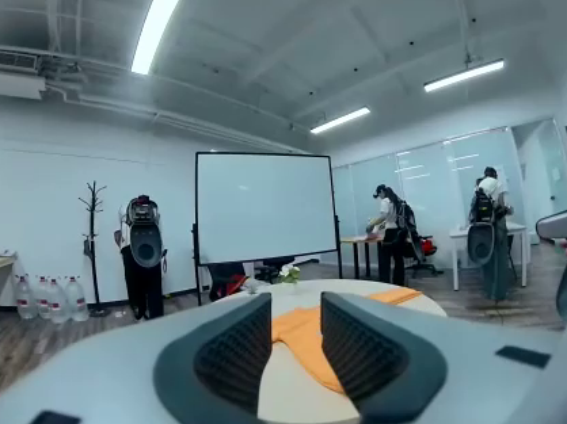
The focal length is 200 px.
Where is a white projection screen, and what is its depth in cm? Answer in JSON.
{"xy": [263, 206], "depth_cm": 165.5}
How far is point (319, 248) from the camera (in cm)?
176.2
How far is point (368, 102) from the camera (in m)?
4.159
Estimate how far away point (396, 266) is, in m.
2.775
